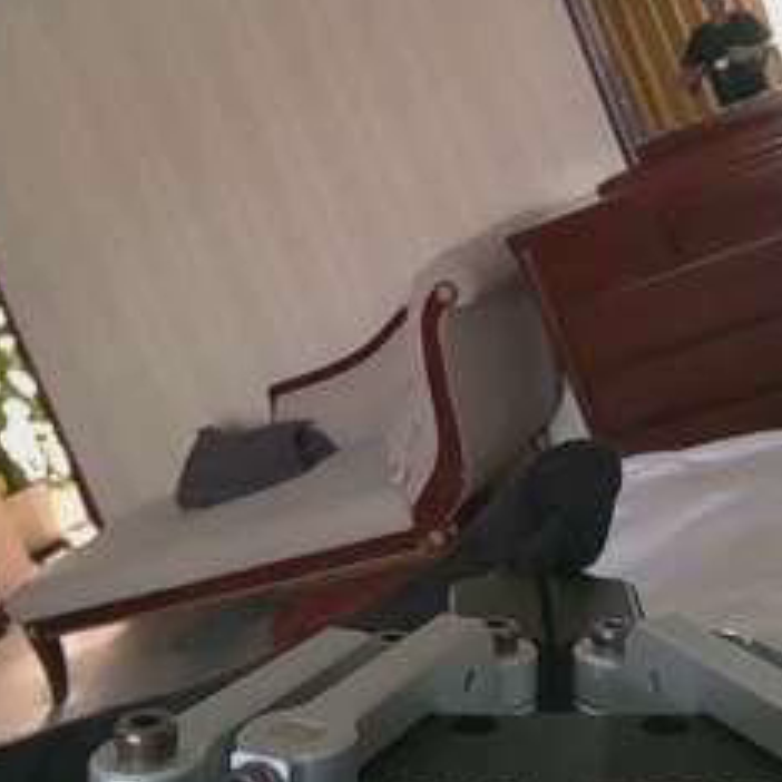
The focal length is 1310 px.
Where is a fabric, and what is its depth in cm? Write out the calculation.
Pixel: (232, 466)
Edges: (181, 471), (337, 449)
Apparent span = sqrt((337 - 181)**2 + (471 - 449)**2) = 158 px
Physical span ~ 47.2 cm
Distance = focal length * physical span / apparent span = 1310 * 47.2 / 158 = 391.3 cm
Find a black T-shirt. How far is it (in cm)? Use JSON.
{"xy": [736, 81], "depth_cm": 341.4}
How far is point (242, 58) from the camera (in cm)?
398.1
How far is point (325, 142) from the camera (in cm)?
395.1
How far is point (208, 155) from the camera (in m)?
4.114
